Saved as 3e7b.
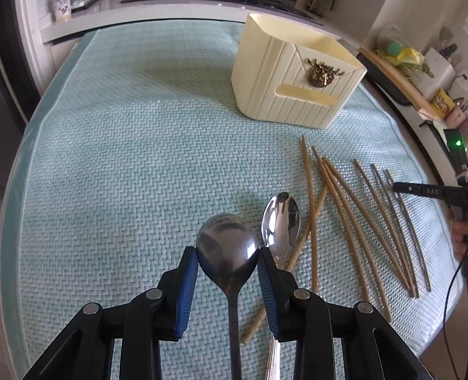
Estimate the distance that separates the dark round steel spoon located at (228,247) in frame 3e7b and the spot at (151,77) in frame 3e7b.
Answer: 32 cm
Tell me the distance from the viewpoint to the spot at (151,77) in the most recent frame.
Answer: 30 cm
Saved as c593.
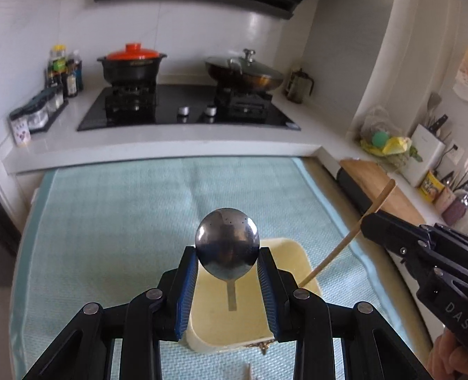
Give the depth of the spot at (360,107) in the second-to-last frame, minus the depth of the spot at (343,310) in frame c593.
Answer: 34 cm
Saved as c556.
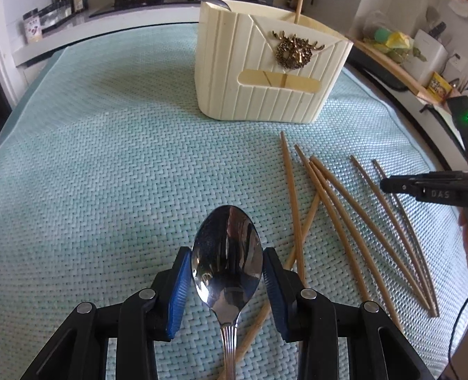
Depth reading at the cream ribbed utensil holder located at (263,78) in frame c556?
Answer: 20 cm
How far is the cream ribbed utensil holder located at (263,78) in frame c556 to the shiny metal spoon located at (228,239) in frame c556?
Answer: 17 cm
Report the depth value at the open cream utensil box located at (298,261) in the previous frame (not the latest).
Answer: 27 cm
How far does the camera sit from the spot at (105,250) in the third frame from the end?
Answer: 17 cm
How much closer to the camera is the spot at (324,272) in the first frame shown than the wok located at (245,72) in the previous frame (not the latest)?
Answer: 42 cm
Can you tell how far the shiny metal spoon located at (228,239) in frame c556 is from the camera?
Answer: 11 cm
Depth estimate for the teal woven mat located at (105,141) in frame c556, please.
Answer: 20 cm
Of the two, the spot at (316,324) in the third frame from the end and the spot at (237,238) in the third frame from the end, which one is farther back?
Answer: the spot at (237,238) in the third frame from the end
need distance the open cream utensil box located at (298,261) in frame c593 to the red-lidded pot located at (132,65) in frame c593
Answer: 69 cm
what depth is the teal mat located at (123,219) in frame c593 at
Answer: 39 cm
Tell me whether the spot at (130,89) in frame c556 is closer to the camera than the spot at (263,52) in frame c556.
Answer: no
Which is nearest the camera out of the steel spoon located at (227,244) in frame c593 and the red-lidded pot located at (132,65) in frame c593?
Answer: the steel spoon
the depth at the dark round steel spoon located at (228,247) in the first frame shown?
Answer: 11 cm
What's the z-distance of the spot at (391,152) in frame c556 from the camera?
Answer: 28 cm
